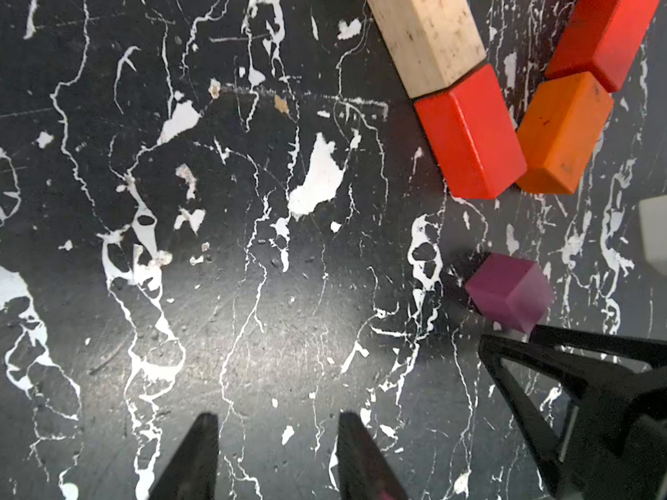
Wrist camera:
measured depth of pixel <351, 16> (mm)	185
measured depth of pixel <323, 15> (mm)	179
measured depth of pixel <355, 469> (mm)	76
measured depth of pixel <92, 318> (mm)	152
